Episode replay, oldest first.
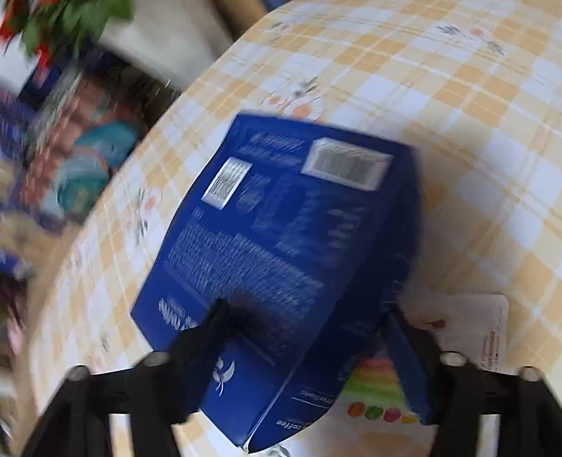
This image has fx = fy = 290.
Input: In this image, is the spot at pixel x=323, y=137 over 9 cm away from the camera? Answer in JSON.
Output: {"estimate": true}
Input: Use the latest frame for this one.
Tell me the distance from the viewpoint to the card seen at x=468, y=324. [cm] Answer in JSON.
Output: {"estimate_cm": 9.7}
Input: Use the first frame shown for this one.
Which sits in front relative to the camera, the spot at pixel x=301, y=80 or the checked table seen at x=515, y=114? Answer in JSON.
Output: {"estimate": "checked table seen at x=515, y=114"}
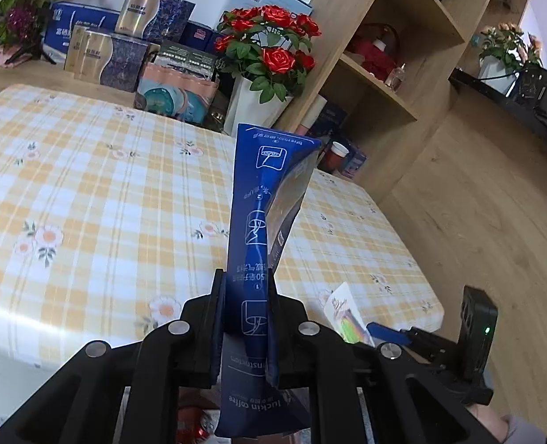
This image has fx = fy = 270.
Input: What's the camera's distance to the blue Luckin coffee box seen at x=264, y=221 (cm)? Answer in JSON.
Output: {"estimate_cm": 11.4}
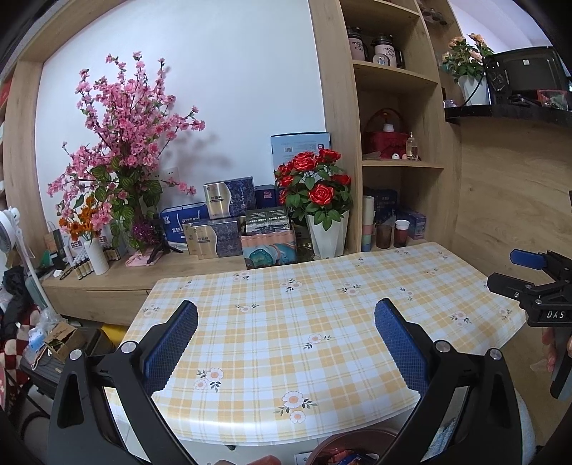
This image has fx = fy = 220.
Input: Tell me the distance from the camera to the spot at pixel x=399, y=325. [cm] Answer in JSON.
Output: {"estimate_cm": 8.3}
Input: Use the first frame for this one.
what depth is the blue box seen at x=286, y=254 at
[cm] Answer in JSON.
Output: {"estimate_cm": 10.9}
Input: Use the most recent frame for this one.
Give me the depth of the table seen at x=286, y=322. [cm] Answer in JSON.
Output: {"estimate_cm": 52.2}
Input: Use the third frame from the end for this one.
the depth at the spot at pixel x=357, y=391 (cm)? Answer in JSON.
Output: {"estimate_cm": 11.1}
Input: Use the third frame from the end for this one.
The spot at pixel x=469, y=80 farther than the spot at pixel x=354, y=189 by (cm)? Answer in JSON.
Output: {"estimate_cm": 3.5}
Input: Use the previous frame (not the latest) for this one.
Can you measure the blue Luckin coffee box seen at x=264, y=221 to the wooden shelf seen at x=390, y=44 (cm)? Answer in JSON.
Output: {"estimate_cm": 113.3}
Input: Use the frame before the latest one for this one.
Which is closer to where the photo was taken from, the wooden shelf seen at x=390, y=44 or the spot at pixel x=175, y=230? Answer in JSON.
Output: {"estimate": "spot at pixel x=175, y=230"}
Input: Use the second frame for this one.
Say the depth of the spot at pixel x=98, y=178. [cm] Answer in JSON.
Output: {"estimate_cm": 35.4}
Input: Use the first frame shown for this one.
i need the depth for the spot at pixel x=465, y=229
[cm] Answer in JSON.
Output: {"estimate_cm": 11.4}
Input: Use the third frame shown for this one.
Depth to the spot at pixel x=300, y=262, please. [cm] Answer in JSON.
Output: {"estimate_cm": 85.5}
